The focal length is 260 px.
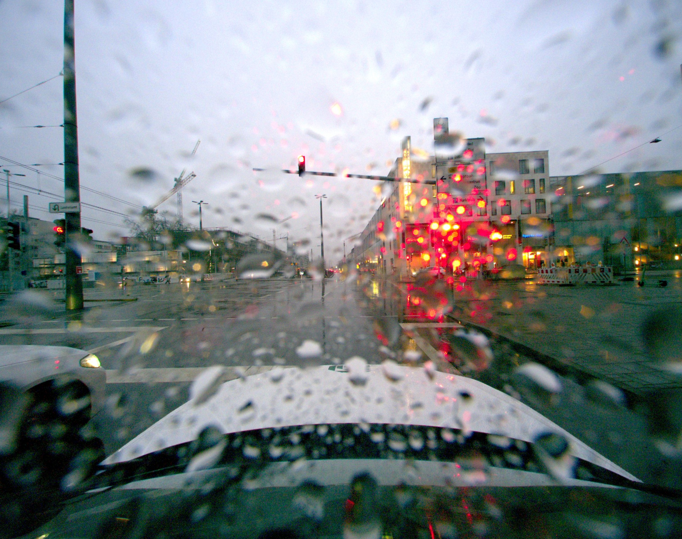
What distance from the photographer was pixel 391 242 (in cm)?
5271

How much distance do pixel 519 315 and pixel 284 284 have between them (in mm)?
34830

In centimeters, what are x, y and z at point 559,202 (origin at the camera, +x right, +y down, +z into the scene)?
(3960, -1196, 4730)

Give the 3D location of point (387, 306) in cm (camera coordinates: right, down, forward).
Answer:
(923, 840, 5594)

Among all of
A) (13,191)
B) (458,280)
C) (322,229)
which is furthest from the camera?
(322,229)

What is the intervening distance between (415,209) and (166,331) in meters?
9.75

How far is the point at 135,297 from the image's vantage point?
13514 millimetres

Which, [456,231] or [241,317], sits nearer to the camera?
[241,317]

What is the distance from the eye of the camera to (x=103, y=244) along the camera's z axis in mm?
10792

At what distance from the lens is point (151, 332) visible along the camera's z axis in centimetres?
640

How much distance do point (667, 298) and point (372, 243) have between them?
4894cm

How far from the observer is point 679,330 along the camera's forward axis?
489 centimetres

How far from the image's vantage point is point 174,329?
21.6ft

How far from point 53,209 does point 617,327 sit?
59.2 feet

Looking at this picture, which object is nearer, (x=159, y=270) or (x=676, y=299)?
(x=676, y=299)

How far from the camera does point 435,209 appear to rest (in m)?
10.8

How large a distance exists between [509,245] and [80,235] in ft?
183

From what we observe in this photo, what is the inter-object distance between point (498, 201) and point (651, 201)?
62826 millimetres

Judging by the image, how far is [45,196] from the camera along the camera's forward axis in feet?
32.2

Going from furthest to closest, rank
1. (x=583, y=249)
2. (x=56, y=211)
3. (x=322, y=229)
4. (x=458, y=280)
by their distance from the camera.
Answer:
(x=322, y=229)
(x=458, y=280)
(x=583, y=249)
(x=56, y=211)

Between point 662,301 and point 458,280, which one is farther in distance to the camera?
point 458,280

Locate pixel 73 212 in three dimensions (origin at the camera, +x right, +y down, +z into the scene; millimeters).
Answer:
(-10743, -2158, 10055)

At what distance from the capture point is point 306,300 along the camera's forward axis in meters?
39.4
